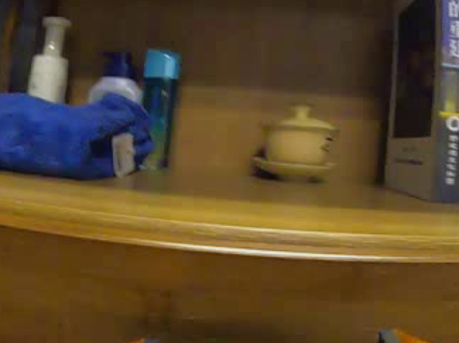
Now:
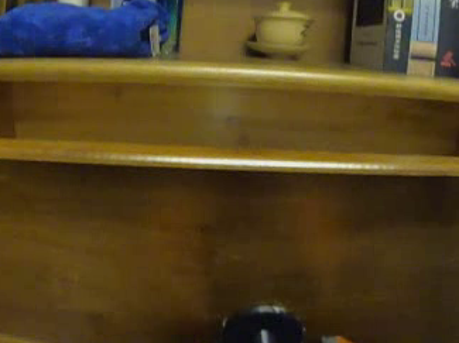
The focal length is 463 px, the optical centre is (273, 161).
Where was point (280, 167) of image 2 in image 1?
moved
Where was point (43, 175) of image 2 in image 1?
moved
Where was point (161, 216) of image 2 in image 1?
moved
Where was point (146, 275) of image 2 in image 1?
moved
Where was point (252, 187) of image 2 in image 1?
moved
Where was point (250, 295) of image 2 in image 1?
moved
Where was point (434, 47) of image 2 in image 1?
out of view
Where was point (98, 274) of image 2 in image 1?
moved
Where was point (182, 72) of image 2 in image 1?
[114, 223]
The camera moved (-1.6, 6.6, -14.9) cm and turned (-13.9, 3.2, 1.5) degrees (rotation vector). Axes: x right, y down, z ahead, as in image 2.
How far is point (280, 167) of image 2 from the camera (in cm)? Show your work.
In image 1: it moved, so can't triangulate
Estimated depth ~ 13.0 cm
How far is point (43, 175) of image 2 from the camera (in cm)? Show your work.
In image 1: it moved, so can't triangulate
Estimated depth ~ 12.7 cm
